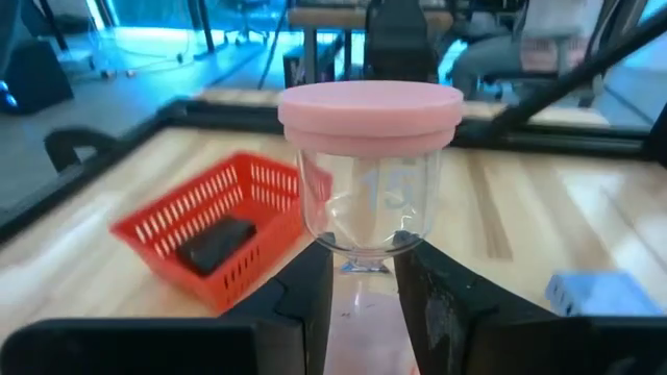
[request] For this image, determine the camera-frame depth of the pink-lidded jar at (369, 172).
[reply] It's 0.07 metres away.
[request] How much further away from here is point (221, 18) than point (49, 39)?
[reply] My estimate is 0.74 metres.
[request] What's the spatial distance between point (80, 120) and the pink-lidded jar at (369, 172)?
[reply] My estimate is 3.48 metres.
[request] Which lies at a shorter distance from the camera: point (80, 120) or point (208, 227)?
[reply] Point (208, 227) sits closer.
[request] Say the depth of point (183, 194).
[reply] About 0.32 metres from the camera.
